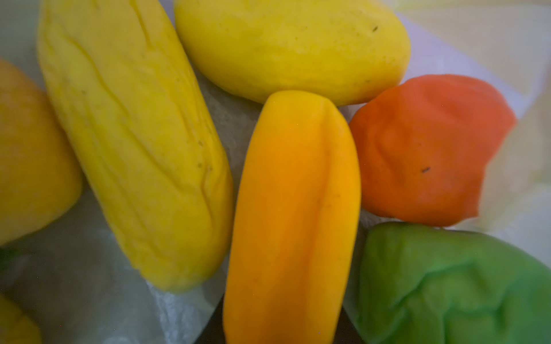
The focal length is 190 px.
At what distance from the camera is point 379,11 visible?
0.09 m

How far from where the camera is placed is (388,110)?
0.08 metres

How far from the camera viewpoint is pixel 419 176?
72 millimetres

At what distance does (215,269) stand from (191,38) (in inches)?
3.48

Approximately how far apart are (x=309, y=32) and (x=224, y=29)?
34 mm

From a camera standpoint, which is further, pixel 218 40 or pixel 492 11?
pixel 492 11

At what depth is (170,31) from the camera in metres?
0.07

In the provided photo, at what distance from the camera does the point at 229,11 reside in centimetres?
7.6

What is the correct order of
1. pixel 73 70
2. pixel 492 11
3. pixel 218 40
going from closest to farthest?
pixel 73 70
pixel 218 40
pixel 492 11

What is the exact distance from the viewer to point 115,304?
0.278ft

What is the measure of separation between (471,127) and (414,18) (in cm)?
15.9

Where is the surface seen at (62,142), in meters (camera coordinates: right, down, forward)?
(-0.071, -0.008, 0.064)

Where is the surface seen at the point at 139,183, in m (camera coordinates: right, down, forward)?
(-0.044, 0.005, 0.061)

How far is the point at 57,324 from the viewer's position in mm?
78

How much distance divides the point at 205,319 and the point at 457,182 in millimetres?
120

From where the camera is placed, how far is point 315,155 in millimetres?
65

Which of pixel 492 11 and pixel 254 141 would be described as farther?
pixel 492 11
